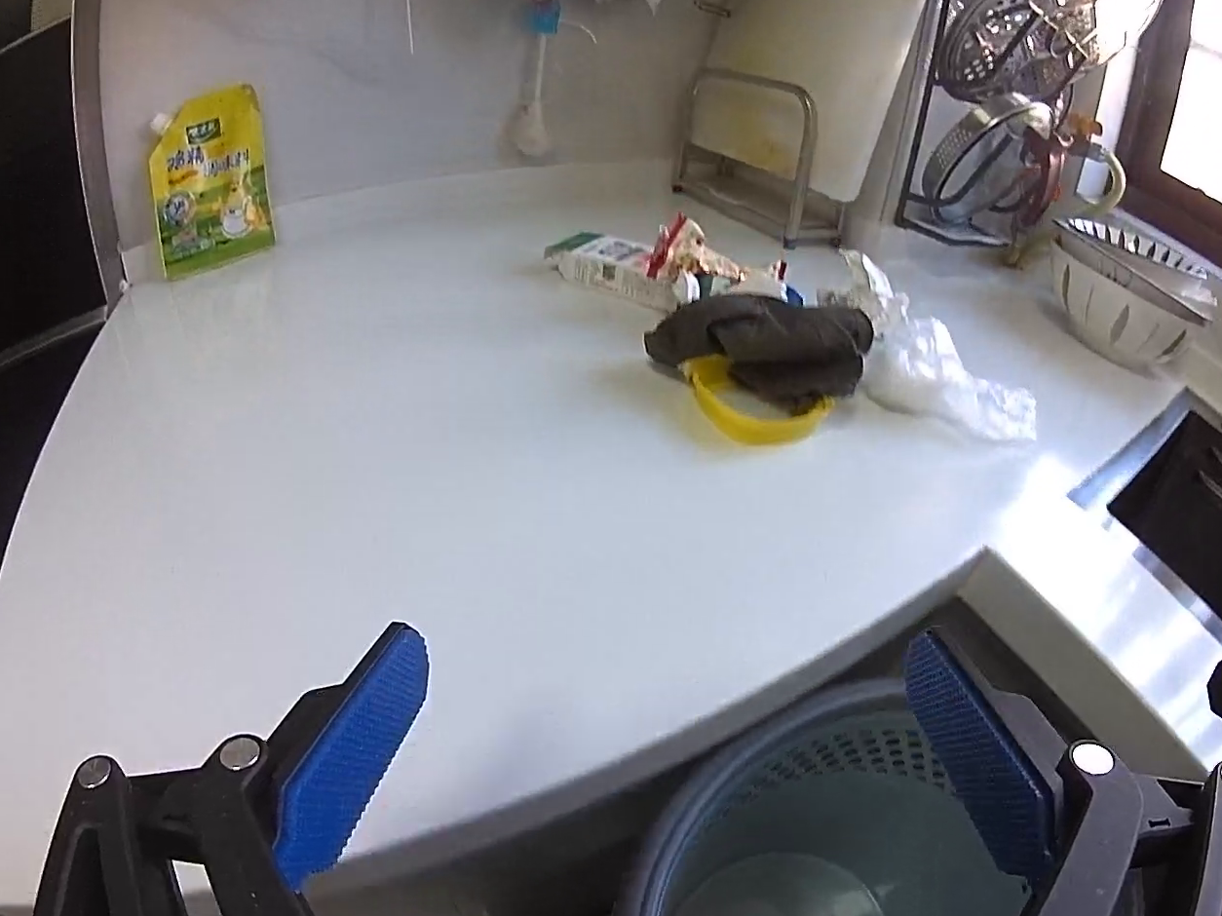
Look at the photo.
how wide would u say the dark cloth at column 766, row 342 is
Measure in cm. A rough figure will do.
Somewhere near 6 centimetres.
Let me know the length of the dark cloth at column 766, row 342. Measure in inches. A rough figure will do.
About 5 inches, I think.
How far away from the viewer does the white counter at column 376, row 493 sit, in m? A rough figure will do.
Looks like 0.25 metres.
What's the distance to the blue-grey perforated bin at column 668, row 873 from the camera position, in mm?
Maybe 199 millimetres.
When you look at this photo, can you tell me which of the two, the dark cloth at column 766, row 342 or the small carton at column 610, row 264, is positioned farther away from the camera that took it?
The small carton is further.
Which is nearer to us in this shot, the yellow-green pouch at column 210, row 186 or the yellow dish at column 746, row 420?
The yellow dish is nearer the lens.
